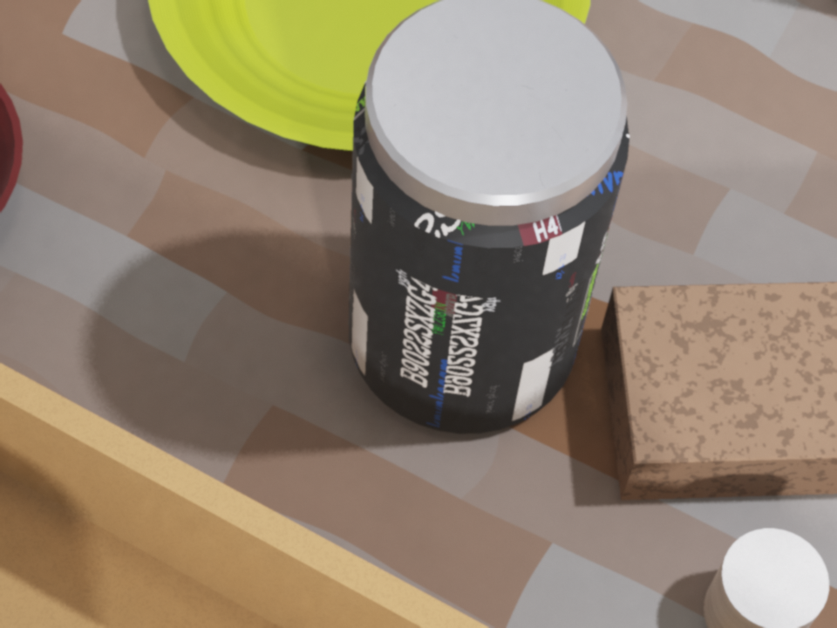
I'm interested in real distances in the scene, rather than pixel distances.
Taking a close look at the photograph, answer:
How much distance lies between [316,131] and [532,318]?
153 mm

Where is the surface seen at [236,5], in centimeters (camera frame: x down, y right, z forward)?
(-12.6, -7.4, 72.8)

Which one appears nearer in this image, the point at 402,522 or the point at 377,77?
the point at 377,77

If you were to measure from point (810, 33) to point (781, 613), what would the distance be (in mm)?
271

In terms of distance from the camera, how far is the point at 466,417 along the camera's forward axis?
24.65 inches

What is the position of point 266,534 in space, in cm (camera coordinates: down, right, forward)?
(6.7, -4.6, 54.2)

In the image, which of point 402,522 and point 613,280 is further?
point 613,280

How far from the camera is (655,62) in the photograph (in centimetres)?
73.1

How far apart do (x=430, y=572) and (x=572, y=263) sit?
13.1cm

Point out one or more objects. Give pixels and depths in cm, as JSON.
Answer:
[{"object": "jar", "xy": [480, 208], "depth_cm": 51.5}]

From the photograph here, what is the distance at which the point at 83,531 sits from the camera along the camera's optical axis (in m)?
0.62

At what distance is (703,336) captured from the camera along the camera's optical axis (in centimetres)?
63.1

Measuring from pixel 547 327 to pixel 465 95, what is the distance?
92mm

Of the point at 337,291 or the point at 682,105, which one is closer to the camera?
the point at 337,291

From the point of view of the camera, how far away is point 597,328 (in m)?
0.67

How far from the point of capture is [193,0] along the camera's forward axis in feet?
2.36

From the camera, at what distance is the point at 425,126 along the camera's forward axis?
52.2 centimetres

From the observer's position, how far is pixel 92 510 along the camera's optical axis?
607 mm
